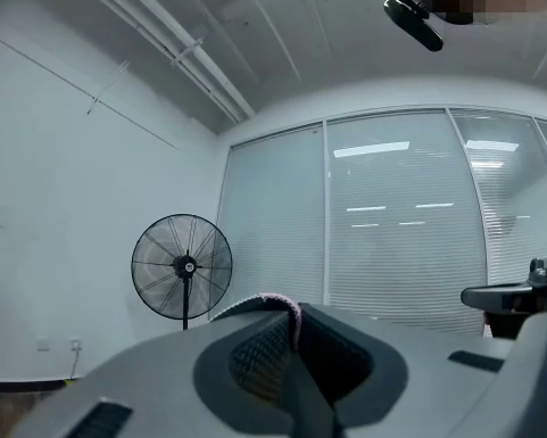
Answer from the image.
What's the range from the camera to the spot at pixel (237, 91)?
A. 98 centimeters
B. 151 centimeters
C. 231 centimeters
B
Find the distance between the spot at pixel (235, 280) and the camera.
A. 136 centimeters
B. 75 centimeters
A
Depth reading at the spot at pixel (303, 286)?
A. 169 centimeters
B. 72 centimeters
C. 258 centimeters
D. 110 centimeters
D
